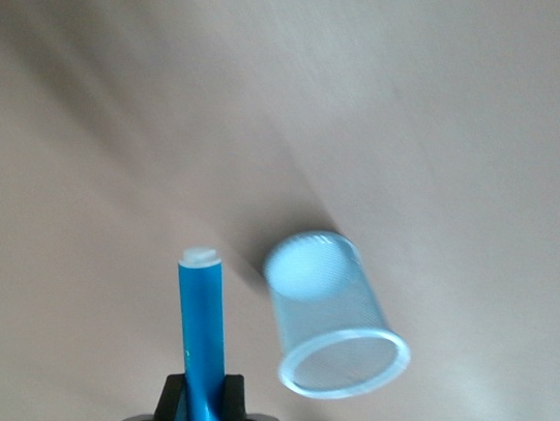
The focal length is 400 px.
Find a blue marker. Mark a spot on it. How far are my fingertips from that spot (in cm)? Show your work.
Where the fingertips would meet: at (204, 396), depth ≈ 16.4 cm
Blue marker: at (205, 352), depth ≈ 13.7 cm
Ahead = object depth - fingertip depth = 13.7 - 16.4 = -2.7 cm
Right of the fingertips ≈ 0.2 cm
Down from the fingertips ≈ -2.5 cm
Total distance = √(ahead² + right² + down²) = √((-2.7)² + 0.2² + (-2.5)²) = 3.7 cm
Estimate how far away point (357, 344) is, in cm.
32.4
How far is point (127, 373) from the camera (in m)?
0.448
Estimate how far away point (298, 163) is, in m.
0.275
